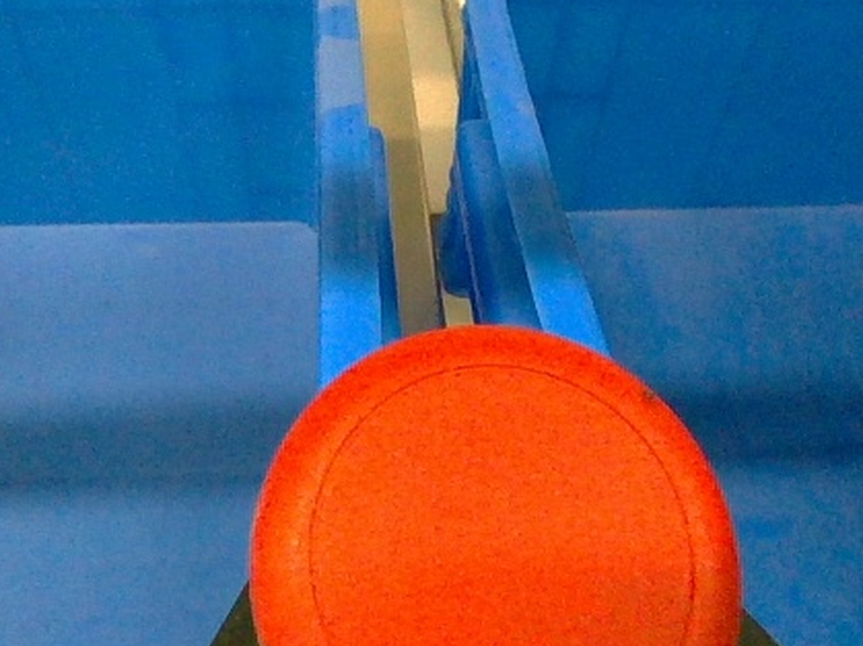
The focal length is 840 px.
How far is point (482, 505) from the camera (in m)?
0.063
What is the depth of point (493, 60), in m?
0.282
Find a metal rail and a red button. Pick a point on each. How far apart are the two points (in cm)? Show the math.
Metal rail: pixel (388, 108), depth: about 48.9 cm
Red button: pixel (495, 558), depth: about 6.2 cm
Difference in the image plane: about 14.1 cm
Depth difference = 48.9 - 6.2 = 42.7 cm
Straight-line distance = sqrt(difference in the image plane^2 + depth difference^2) = sqrt(14.1^2 + 42.7^2) = 45.0 cm
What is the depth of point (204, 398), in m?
0.377
